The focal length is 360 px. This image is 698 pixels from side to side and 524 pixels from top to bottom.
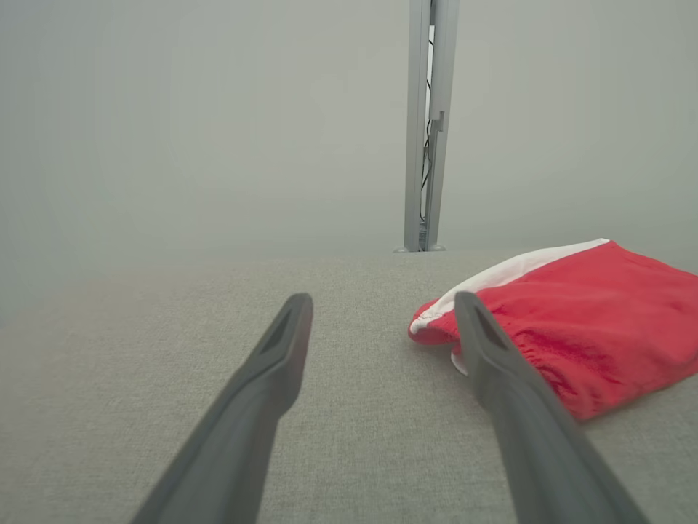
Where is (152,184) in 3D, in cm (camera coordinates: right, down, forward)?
(-34.6, -13.7, 67.5)

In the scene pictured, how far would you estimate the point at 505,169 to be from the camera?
66.6 cm

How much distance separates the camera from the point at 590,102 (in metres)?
0.60

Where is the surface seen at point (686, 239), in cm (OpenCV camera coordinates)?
(74.7, -5.2, 69.5)

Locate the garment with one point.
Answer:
(600,320)

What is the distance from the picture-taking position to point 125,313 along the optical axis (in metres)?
0.36

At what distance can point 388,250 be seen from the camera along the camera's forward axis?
29.15 inches

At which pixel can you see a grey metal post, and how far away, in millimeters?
(425, 124), 639 millimeters

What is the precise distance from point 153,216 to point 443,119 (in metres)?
0.56

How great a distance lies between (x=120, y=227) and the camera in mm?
712

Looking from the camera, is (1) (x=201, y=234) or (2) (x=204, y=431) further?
(1) (x=201, y=234)

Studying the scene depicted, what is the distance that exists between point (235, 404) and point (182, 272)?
1.310 ft

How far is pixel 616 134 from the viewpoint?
61.9 cm

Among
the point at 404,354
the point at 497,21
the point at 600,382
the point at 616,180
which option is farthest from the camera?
the point at 616,180

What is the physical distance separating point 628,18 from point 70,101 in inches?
35.98

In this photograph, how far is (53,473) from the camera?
0.21 m

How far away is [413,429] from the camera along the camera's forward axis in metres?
0.21

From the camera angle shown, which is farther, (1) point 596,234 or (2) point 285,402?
(1) point 596,234
